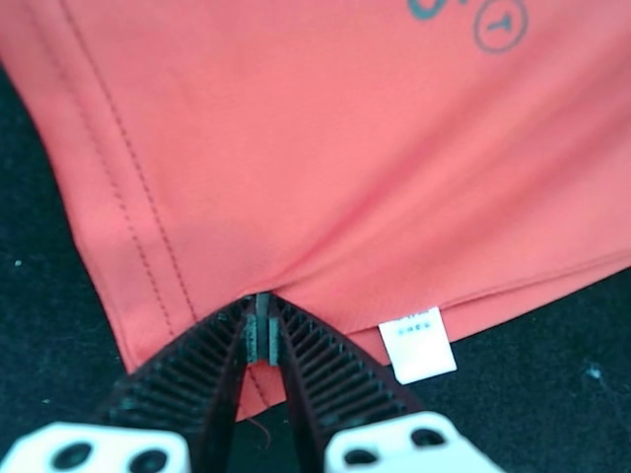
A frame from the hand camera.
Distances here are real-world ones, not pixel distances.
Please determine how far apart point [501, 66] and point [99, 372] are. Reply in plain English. About 14.8 cm apart.
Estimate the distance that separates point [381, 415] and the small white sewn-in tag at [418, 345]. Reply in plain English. 6.3 cm
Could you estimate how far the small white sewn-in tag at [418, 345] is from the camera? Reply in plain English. It's roughly 14.2 cm from the lens.
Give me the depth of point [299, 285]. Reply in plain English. That's 13.1 cm.
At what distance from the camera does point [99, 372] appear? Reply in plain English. 13.3 cm from the camera.
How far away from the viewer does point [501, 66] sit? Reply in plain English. 13.1 cm, roughly.
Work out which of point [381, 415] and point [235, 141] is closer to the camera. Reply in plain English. That would be point [381, 415].
